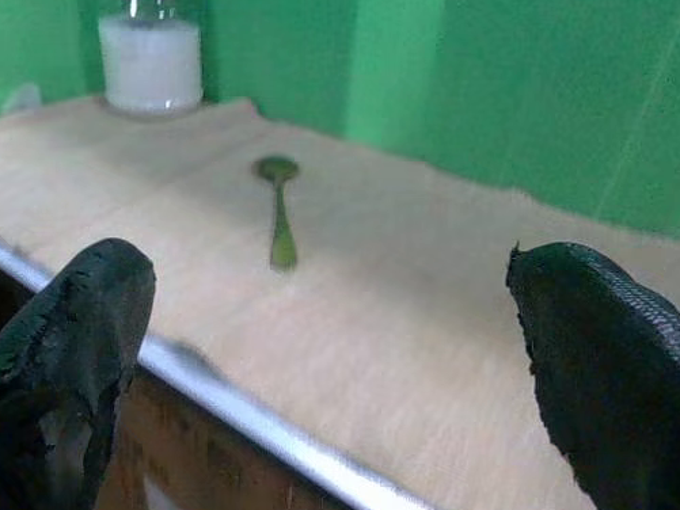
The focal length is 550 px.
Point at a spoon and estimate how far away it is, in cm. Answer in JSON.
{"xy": [274, 168], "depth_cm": 49.8}
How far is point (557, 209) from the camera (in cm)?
46.0
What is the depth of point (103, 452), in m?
0.077
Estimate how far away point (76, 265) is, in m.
0.083
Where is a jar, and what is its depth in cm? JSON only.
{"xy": [148, 29], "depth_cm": 55.1}
